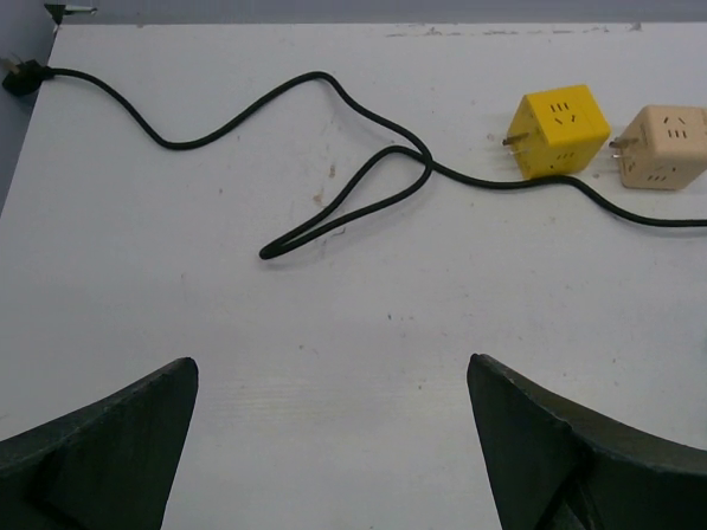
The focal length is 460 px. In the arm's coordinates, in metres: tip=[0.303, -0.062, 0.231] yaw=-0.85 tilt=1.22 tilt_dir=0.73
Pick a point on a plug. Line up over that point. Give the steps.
Plug: at (668, 144)
Spot straight below the gripper: (352, 427)
Error right in the picture ≈ 0.269 m
Error up in the picture ≈ 0.224 m
Picture right, in the arm's axes = (cos(yaw), sin(yaw)) = (cos(-0.85), sin(-0.85)) = (0.660, -0.751)
Picture up, in the arm's axes = (-sin(yaw), cos(yaw)) = (0.751, 0.660)
Move = error right × picture right + error up × picture up = 0.269 × (0.660, -0.751) + 0.224 × (0.751, 0.660) = (0.346, -0.054) m
New position = tip + move = (0.303, -0.062) + (0.346, -0.054) = (0.649, -0.116) m
Distance to move = √(0.346² + (-0.054)²) = 0.350 m
Lined up before the move (within 0.02 m)? 0.350 ≥ 0.02, so no
